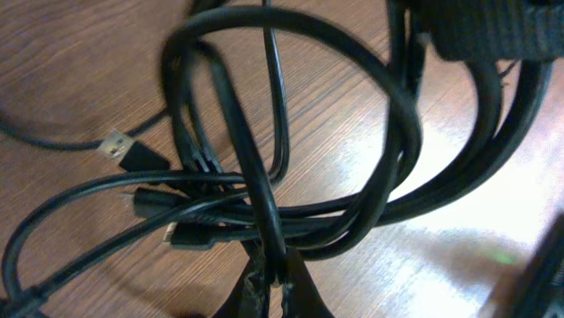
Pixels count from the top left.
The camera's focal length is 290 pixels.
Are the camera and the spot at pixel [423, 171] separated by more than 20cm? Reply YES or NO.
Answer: YES
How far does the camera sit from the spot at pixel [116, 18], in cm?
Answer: 22.3cm
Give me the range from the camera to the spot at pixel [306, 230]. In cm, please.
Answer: 12.8cm
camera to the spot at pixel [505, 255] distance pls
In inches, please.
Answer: 13.4in
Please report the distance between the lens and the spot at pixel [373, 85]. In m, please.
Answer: 0.295m
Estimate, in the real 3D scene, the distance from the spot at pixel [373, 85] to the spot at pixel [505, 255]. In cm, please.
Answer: 26.0cm
